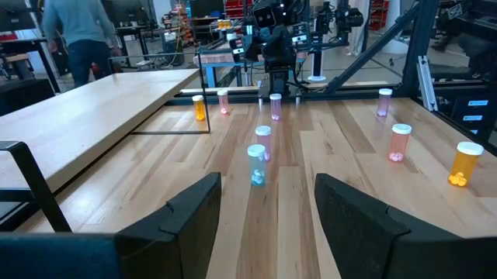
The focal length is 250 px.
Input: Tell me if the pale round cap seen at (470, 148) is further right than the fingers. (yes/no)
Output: yes
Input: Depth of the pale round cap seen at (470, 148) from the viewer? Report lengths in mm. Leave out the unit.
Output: 335
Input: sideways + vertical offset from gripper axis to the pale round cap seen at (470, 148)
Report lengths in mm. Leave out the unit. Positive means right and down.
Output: (286, 68)
